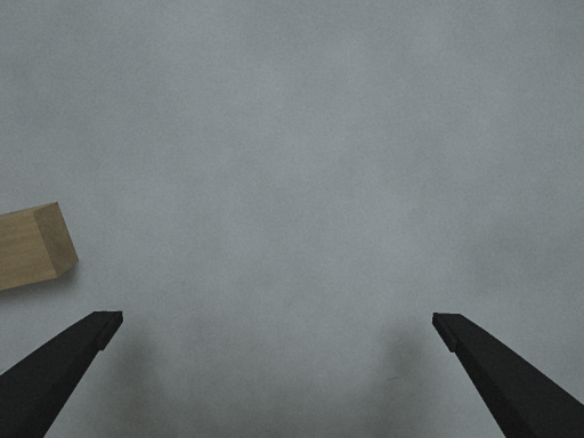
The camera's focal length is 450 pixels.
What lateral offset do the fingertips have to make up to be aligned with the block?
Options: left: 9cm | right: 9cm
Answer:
left: 9cm
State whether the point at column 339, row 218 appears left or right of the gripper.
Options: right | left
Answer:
right
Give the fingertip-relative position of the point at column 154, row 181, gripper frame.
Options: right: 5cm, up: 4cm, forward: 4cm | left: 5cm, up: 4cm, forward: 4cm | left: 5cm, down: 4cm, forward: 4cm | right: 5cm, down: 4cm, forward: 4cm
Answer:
left: 5cm, up: 4cm, forward: 4cm
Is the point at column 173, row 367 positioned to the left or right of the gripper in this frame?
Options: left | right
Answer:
left
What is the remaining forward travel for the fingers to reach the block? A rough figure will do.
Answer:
2cm
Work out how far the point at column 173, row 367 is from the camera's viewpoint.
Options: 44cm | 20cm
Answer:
20cm
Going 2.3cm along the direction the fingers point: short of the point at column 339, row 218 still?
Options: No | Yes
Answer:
Yes
